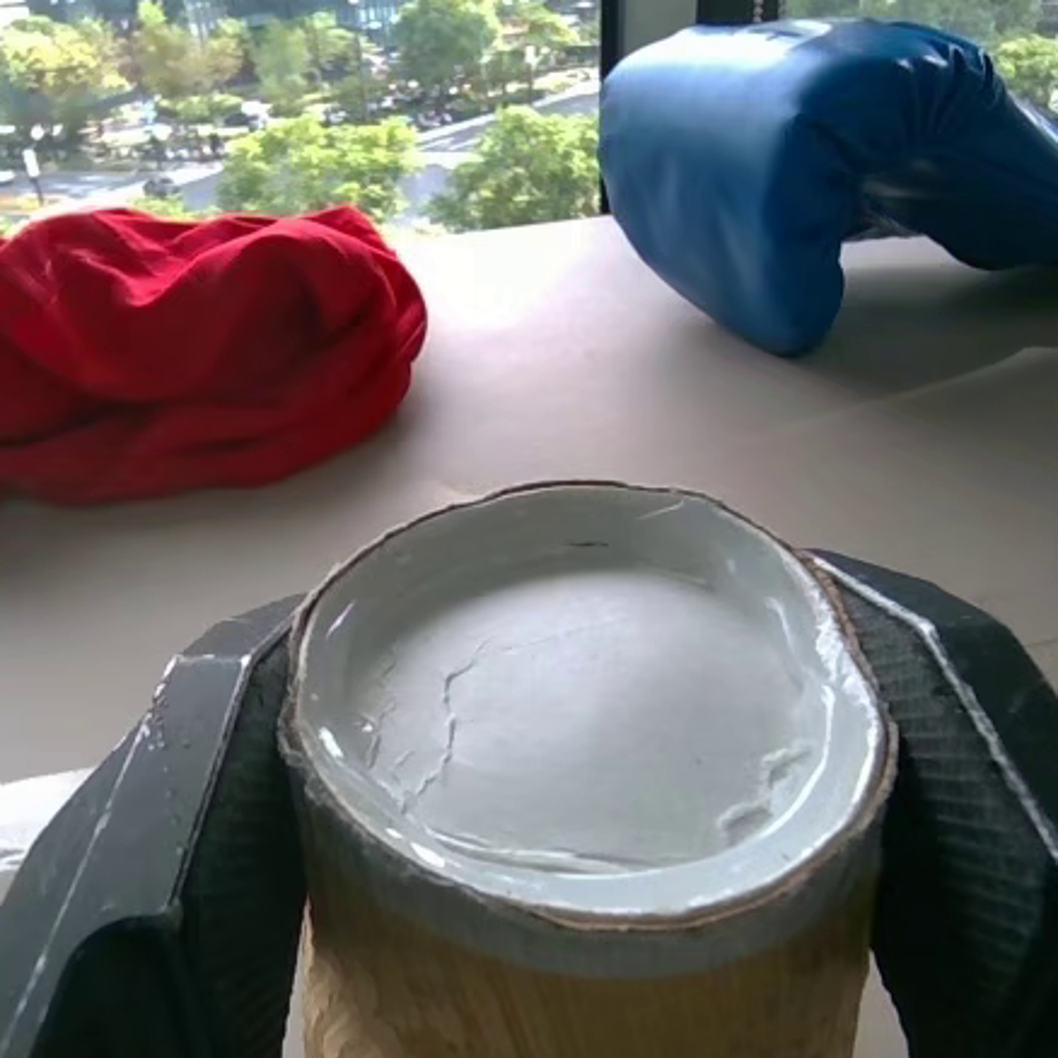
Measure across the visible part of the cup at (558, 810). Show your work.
Actual span ≈ 4.1 cm
Endpoints: (303, 810), (880, 810)
Apparent span = 880 - 303 = 577 px
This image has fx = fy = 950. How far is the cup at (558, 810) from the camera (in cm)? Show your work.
Distance from the camera = focal length * actual span / apparent span = 950 * 4.1 / 577 = 6.8 cm
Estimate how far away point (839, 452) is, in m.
0.29
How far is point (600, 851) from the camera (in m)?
0.07
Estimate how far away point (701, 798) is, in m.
0.07
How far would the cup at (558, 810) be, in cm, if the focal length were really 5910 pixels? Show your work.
Distance from the camera = focal length * actual span / apparent span = 5910 * 4.1 / 577 = 42.0 cm
